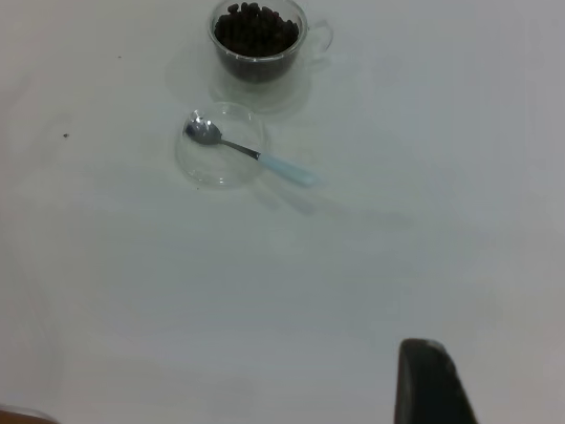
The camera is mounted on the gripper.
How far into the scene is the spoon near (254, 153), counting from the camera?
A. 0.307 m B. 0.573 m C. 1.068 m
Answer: B.
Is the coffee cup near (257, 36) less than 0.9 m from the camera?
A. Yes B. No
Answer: A.
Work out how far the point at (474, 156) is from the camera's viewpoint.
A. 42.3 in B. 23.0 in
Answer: B.
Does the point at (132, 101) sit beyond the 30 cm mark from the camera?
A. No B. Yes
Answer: B.
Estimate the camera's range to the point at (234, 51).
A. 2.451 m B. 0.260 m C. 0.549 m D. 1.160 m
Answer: C.
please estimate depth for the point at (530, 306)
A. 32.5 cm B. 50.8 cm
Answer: B.
